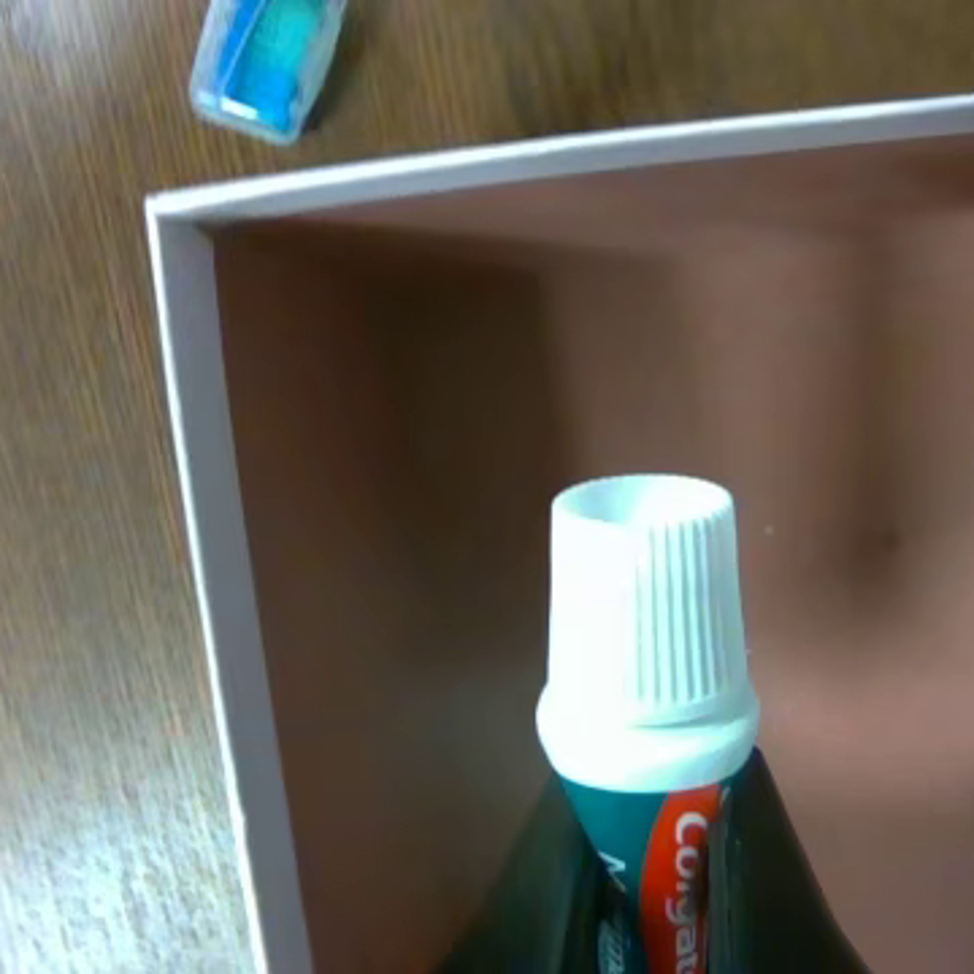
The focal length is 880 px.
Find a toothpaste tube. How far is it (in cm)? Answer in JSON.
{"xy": [645, 715], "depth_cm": 7.6}
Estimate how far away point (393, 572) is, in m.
0.202
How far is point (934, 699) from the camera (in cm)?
20.9
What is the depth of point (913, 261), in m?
0.200
